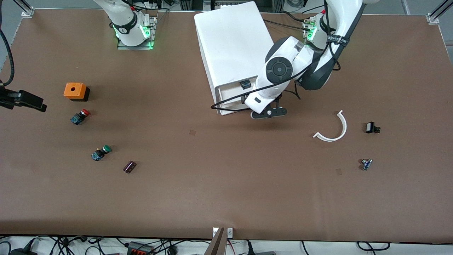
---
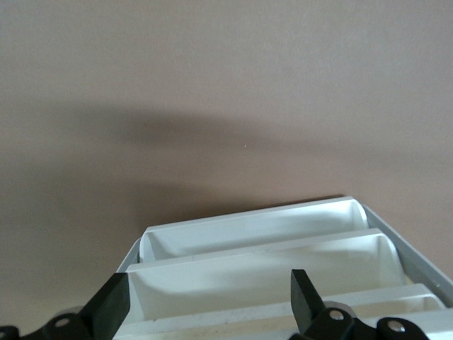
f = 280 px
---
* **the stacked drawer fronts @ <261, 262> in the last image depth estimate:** 26.5 centimeters
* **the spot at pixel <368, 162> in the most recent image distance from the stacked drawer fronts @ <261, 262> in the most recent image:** 17.5 centimeters
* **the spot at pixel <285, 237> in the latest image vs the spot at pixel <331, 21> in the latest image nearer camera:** the spot at pixel <331, 21> in the latest image
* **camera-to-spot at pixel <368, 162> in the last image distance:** 32.3 centimeters
